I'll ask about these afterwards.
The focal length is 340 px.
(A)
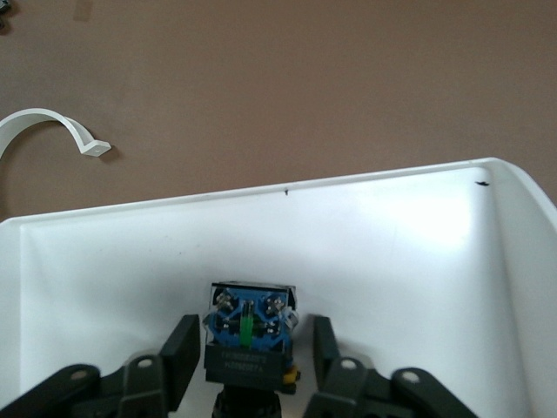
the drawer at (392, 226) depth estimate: 0.161 m
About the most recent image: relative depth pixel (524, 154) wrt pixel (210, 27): -0.067 m
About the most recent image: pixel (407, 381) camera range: 0.103 m
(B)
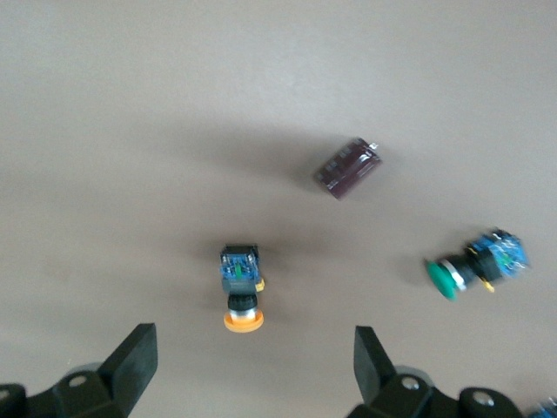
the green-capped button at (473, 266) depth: 0.309 m
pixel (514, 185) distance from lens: 0.309 m
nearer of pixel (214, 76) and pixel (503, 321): Pixel (214, 76)
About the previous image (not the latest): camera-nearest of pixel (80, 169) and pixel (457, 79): Pixel (457, 79)
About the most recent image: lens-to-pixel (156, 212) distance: 0.334 m
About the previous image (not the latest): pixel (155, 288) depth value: 0.181 m
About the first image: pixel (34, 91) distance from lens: 0.447 m
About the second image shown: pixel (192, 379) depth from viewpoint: 0.385 m
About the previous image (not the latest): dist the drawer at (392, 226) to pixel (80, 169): 0.411 m
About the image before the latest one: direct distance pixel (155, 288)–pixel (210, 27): 0.357 m
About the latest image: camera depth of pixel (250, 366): 0.376 m
